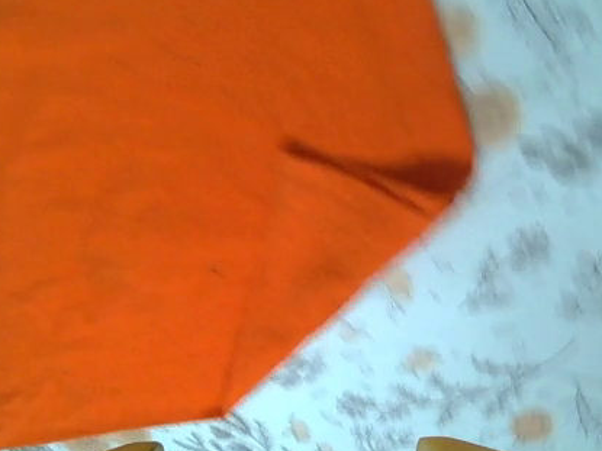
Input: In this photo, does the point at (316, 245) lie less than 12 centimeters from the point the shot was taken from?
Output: No.
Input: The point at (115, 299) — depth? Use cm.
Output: 32.9
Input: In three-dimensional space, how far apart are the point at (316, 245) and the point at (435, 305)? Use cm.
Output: 6.7
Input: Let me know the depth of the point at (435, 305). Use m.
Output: 0.286
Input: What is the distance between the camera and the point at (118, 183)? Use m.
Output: 0.305
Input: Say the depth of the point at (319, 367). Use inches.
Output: 12.4
